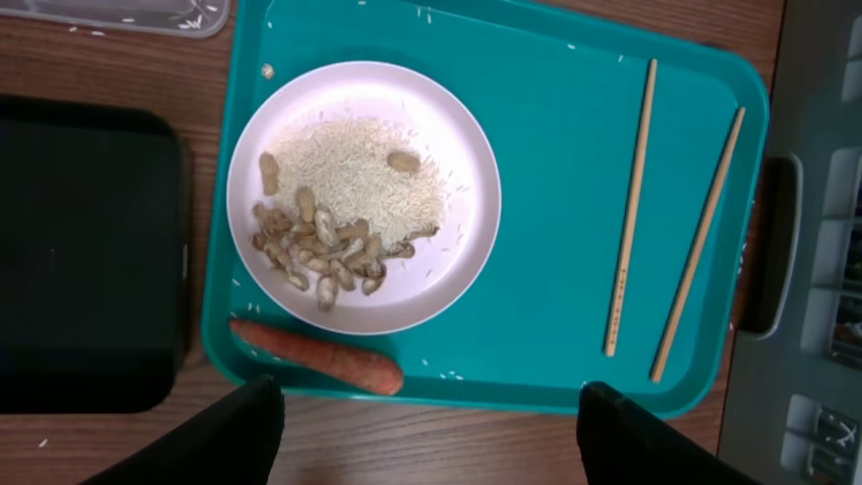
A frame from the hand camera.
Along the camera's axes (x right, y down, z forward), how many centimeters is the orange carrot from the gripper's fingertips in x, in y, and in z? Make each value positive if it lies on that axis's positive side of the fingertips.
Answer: (-5.1, 5.1, 20.7)
